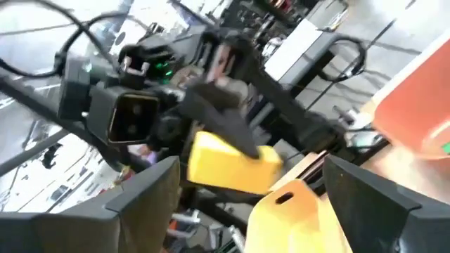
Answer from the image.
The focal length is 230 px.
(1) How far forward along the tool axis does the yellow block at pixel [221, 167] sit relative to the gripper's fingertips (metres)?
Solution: Approx. 0.05 m.
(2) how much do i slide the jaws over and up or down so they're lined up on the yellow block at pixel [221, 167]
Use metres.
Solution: Correction is 0.02 m to the left and 0.03 m down.
